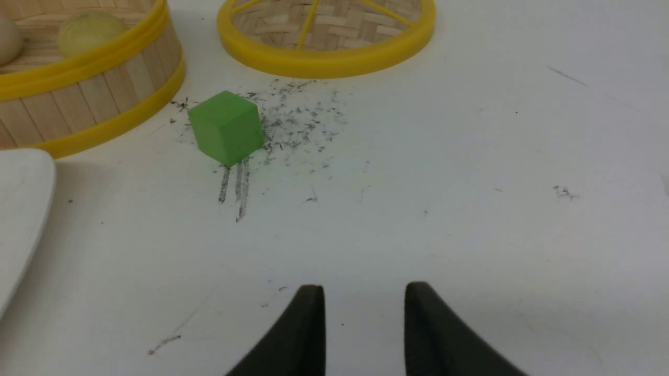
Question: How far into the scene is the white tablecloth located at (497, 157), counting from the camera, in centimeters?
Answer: 32.9 cm

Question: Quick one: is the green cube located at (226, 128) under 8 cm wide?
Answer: yes

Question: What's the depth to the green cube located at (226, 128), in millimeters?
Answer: 313 mm

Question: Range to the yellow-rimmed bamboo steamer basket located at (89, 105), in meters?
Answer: 0.336 m

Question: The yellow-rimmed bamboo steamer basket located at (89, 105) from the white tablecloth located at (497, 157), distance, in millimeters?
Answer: 288 mm

